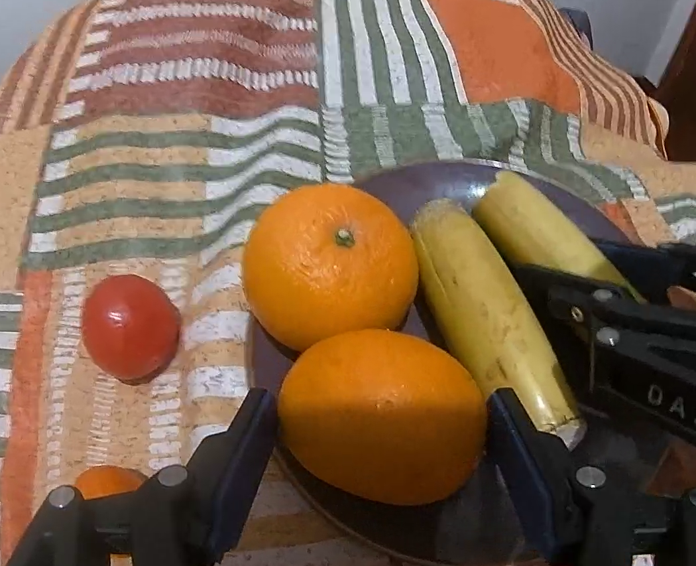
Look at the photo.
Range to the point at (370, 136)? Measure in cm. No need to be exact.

About 25 cm.

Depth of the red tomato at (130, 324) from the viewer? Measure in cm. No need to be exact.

15 cm.

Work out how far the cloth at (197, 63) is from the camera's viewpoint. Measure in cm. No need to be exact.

24 cm, roughly.

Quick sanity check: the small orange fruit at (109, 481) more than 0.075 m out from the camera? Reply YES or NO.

YES.

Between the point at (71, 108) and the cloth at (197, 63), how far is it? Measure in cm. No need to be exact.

Somewhere around 10 cm.

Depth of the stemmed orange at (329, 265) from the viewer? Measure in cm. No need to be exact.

Roughly 13 cm.

